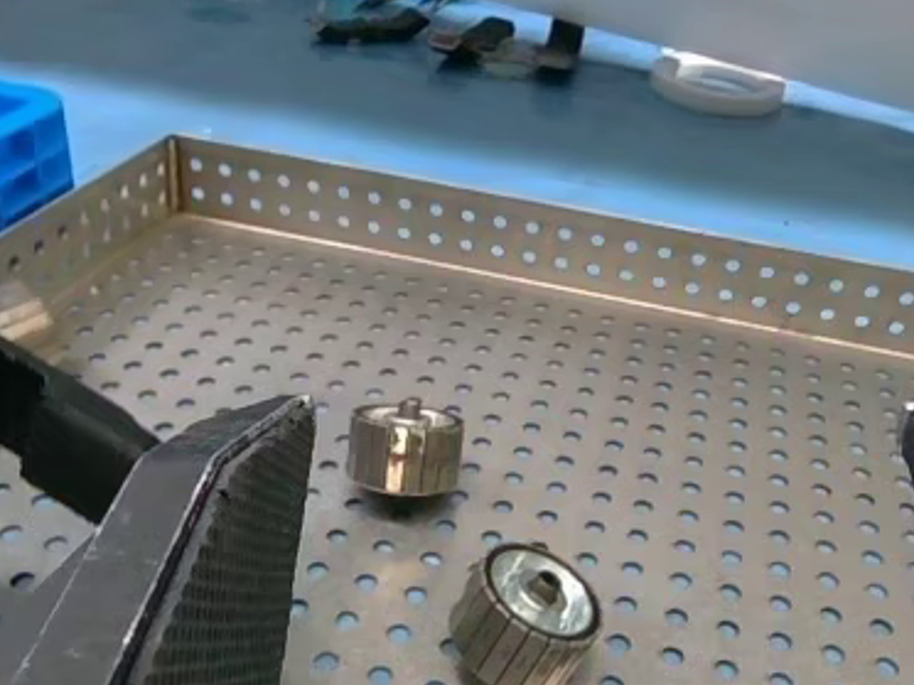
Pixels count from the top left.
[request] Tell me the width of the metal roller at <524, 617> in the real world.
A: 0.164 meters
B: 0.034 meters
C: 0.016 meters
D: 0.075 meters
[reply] B
